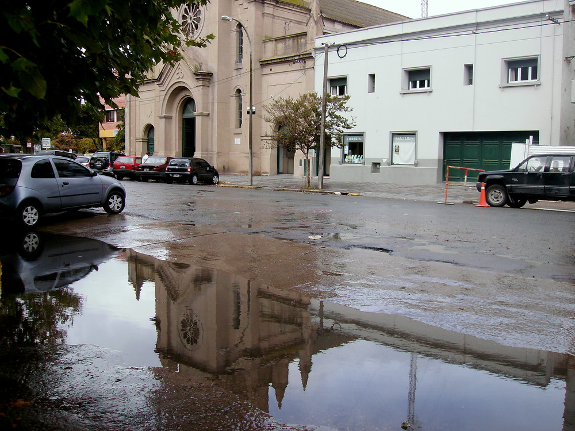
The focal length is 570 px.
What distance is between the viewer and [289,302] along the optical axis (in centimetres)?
692

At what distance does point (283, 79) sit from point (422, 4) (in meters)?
50.1

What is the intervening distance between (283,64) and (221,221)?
25.8 m

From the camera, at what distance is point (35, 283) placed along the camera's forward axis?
307 inches

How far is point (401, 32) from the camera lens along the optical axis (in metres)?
30.5

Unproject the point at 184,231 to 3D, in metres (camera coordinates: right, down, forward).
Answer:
(-2.29, 0.35, 12.59)

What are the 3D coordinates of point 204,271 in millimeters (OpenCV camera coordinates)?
(-1270, 857, 8648)

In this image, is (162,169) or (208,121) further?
(208,121)

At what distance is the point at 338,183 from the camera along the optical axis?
102 ft

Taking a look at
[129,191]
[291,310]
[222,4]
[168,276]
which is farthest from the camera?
[222,4]

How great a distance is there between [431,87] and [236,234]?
2055 cm

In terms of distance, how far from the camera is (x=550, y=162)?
1816cm

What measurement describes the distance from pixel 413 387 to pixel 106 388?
2.42 meters

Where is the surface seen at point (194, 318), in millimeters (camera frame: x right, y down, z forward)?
(-1037, 1145, 6277)

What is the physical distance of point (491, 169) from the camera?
2775 centimetres

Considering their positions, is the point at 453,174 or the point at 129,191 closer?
the point at 129,191

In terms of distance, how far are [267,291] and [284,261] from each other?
1.90 metres

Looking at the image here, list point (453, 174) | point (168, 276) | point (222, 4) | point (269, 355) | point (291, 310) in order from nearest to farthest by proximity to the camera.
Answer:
point (269, 355)
point (291, 310)
point (168, 276)
point (453, 174)
point (222, 4)

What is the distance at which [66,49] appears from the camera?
4.81 meters

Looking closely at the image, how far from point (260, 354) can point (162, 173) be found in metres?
29.1

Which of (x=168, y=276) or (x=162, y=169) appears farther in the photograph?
(x=162, y=169)

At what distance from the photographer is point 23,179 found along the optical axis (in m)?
12.7

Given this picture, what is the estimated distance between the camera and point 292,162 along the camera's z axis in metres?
40.4
